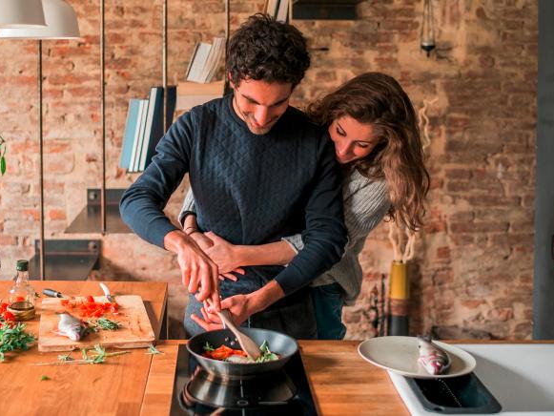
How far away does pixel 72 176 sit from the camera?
4.33 metres

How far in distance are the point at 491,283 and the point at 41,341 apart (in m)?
3.28

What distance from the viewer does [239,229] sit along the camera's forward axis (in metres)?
2.21

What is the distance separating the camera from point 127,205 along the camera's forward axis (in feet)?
6.99

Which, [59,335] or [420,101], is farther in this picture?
[420,101]

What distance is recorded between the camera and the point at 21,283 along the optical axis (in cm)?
221

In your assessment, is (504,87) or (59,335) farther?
(504,87)

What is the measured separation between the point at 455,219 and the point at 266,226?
2585 mm

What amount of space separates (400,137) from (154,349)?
2.87ft

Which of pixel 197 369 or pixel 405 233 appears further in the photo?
pixel 405 233

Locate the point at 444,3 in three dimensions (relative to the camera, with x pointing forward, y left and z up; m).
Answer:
(4.36, -0.93, 1.14)

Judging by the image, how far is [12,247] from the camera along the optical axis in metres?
4.34

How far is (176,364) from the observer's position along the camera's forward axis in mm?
1831

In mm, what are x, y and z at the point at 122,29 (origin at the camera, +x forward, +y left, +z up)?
(4232, 841, 973)

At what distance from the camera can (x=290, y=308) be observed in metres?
2.25

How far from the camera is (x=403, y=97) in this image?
2.19m

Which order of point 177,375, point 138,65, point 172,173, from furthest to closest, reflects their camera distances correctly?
point 138,65 → point 172,173 → point 177,375

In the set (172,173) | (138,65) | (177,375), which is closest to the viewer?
(177,375)

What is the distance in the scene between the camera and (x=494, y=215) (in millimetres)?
4561

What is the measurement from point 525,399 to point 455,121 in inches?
106

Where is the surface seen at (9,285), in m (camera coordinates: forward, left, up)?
(2.60, 0.90, -0.26)

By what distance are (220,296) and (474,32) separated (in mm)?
2796

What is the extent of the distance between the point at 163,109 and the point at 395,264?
67.2 inches
